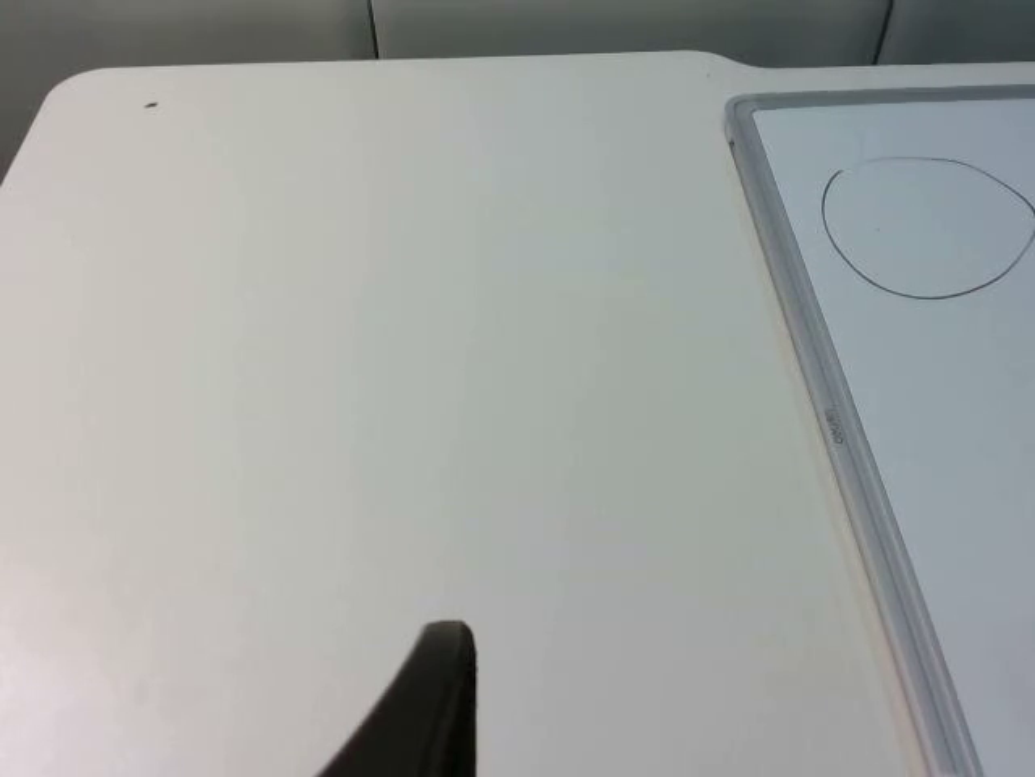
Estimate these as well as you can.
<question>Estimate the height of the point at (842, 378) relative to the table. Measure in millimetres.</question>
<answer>Around 0 mm</answer>
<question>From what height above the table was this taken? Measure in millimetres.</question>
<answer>Around 384 mm</answer>
